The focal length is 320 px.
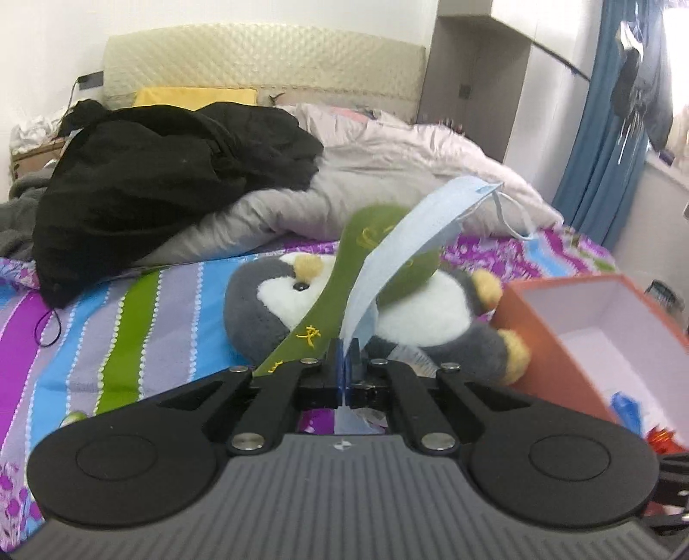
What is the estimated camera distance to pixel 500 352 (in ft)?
0.932

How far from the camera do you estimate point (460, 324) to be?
299mm

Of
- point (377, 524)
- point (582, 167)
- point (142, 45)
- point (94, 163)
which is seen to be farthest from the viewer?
point (582, 167)

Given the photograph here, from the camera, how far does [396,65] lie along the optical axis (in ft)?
5.269

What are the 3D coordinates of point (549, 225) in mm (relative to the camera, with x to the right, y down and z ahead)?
(574, -126, 769)

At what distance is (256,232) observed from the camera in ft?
1.520

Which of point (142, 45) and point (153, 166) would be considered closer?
point (153, 166)

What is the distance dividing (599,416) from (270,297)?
1.074ft

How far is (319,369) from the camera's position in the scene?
107mm

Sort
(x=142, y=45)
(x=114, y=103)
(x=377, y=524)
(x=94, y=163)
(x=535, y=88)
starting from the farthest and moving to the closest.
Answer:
(x=535, y=88) → (x=114, y=103) → (x=142, y=45) → (x=94, y=163) → (x=377, y=524)

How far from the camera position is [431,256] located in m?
0.315

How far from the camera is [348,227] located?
1.056 feet

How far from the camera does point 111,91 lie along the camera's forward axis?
1.172 metres

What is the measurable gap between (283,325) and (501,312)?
248 millimetres

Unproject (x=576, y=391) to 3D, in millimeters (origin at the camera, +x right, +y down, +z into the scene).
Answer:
(216, 112, 227)

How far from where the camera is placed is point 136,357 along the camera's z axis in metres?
0.299

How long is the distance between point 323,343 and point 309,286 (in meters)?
0.067

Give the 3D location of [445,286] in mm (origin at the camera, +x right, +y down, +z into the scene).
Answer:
(108, 17, 338)

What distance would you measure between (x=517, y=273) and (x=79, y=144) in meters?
0.843

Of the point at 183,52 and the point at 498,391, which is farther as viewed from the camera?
the point at 183,52

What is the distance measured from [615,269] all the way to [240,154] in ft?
3.167

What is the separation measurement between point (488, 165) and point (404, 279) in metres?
0.964
